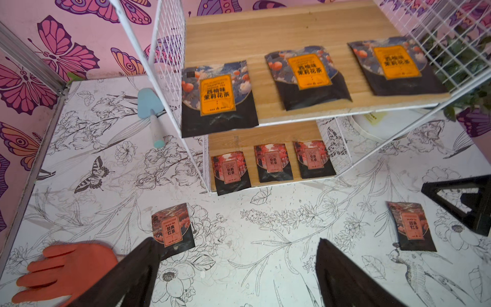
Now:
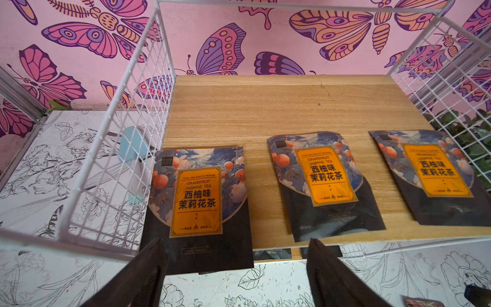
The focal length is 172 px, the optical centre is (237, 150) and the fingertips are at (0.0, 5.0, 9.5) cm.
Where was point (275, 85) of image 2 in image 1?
[269, 16]
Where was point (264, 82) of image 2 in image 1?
[260, 15]
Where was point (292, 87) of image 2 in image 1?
[284, 17]
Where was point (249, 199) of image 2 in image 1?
[253, 92]
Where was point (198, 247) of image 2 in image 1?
[220, 119]
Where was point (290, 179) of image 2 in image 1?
[282, 76]
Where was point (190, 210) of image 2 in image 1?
[212, 100]
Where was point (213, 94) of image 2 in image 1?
[219, 28]
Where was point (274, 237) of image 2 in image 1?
[272, 112]
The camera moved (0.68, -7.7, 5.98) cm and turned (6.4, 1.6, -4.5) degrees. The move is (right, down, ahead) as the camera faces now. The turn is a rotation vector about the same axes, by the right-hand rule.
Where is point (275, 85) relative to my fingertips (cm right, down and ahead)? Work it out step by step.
In image 1: (269, 16)
Lens distortion: small, but non-square pixels can throw off triangulation
Depth by eye ≈ 22.3 cm
Right of the camera ≈ 4.9 cm
Down from the camera ≈ -7.9 cm
From the fingertips = (right, down, depth) - fingertips = (4.9, -7.9, 22.3) - (0.0, 5.0, 9.5) = (4.9, -12.9, 12.8) cm
Would the fingertips close on that exact spot? no
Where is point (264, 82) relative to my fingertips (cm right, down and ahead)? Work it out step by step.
In image 1: (260, 15)
Lens distortion: small, but non-square pixels can throw off triangulation
Depth by eye ≈ 22.6 cm
Right of the camera ≈ 3.5 cm
Down from the camera ≈ -8.4 cm
From the fingertips = (right, down, depth) - fingertips = (3.5, -8.4, 22.6) - (0.0, 5.0, 9.5) = (3.5, -13.4, 13.1) cm
Would the fingertips close on that exact spot? no
